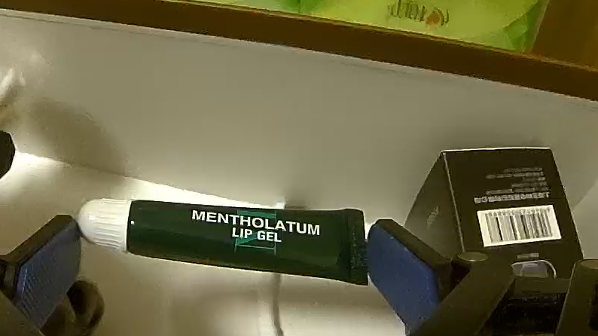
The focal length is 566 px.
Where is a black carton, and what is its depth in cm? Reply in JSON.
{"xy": [497, 197], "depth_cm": 16.3}
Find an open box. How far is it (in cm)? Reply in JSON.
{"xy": [377, 54], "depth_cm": 16.6}
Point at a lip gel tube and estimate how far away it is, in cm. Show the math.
Pixel: (242, 235)
Edge pixels: (220, 267), (227, 205)
Size in pixels = sqrt((227 - 220)^2 + (267 - 205)^2) = 62 px
Physical size ≈ 1.6 cm
Distance from the camera = focal length * physical size / size in pixels = 566 * 1.6 / 62 = 14.6 cm
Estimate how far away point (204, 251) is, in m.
0.134
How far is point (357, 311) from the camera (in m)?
0.220
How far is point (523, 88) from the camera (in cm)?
15.8
